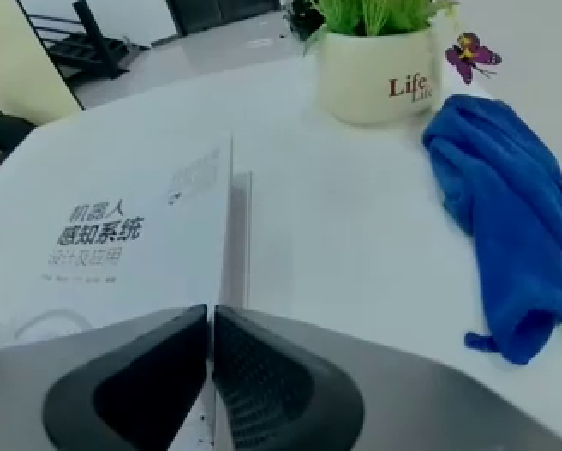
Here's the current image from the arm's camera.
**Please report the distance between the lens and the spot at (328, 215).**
roughly 18.3 cm

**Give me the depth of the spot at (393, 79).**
roughly 19.5 cm

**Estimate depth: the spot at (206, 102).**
roughly 29.6 cm

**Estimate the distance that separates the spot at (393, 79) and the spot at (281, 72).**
roughly 17.0 cm

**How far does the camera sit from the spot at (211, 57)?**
roughly 264.2 cm

